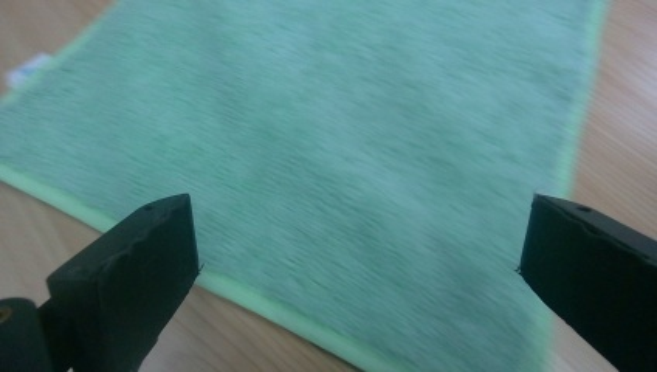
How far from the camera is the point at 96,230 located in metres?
0.136

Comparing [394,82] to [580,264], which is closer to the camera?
[580,264]

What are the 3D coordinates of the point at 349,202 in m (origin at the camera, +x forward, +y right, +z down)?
(0.137, 0.009, 0.007)

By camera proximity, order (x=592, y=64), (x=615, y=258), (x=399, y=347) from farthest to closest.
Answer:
(x=592, y=64)
(x=399, y=347)
(x=615, y=258)

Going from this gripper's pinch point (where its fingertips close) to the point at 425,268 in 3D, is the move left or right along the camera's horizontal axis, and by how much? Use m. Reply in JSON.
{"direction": "right", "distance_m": 0.027}

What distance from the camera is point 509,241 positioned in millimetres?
128

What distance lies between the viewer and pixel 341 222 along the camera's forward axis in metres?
0.133

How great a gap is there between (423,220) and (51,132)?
173 mm

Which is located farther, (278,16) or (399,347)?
(278,16)

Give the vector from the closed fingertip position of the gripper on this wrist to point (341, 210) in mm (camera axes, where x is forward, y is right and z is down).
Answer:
(23, -3, 3)

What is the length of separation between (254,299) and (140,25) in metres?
0.163

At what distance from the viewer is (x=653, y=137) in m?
0.145

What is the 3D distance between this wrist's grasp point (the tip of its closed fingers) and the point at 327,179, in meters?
0.032

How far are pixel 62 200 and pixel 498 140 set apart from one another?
189mm

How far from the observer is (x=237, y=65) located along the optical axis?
0.169 m

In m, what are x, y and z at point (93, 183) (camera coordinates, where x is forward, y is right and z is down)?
(0.144, -0.101, -0.001)

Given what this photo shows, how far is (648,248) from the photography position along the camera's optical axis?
6.0 centimetres

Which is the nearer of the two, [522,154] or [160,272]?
[160,272]

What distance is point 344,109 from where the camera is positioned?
156 millimetres

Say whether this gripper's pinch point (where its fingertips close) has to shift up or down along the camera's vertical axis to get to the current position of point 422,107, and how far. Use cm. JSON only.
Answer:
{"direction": "up", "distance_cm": 4.2}

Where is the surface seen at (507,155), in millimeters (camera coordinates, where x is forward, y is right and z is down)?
(143, 77, -13)

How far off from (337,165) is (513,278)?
3.14 inches

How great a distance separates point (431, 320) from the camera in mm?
117

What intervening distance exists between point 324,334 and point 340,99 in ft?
0.331

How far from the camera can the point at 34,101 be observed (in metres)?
0.165

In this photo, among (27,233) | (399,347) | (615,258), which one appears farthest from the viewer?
(27,233)

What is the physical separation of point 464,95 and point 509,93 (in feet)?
0.069
